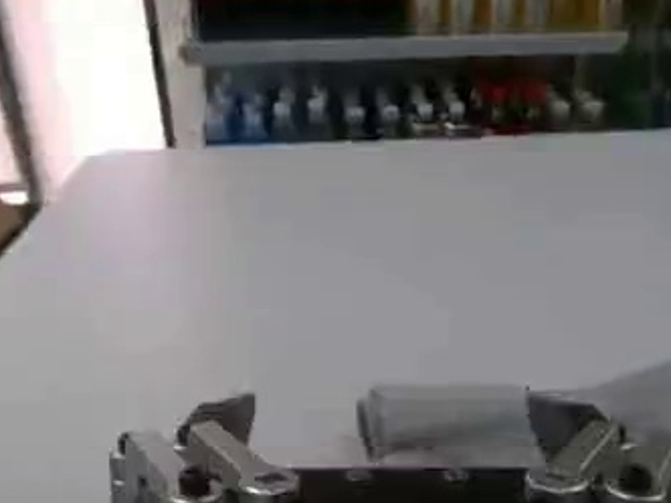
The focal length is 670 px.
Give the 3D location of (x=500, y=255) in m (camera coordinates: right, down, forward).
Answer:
(0.106, 0.003, 0.427)

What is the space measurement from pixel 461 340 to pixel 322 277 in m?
0.101

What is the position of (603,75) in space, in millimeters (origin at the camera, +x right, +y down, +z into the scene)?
(589, -386, 1441)

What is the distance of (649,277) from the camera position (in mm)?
395

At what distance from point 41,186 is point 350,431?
6.790 ft

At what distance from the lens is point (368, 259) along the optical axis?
0.429m

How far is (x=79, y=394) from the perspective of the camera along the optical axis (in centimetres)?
32.7

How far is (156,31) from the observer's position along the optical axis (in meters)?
1.217

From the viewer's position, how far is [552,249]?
0.432 m

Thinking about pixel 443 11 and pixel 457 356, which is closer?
pixel 457 356

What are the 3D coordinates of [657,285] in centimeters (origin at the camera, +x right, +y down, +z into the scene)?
(19.1, 2.0, 38.8)

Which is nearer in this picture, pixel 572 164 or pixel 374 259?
pixel 374 259

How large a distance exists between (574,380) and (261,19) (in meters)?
1.161

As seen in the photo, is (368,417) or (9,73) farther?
(9,73)

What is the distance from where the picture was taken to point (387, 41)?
1287 mm

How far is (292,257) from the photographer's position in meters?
0.436

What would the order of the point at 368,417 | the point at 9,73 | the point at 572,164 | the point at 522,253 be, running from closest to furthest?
the point at 368,417 → the point at 522,253 → the point at 572,164 → the point at 9,73

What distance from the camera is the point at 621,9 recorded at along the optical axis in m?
1.284

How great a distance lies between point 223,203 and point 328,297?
16.1cm

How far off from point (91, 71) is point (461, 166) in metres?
1.690

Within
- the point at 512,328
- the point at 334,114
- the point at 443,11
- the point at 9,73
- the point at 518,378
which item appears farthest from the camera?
the point at 9,73

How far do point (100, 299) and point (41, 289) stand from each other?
1.66 inches

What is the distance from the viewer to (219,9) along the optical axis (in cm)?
130.9
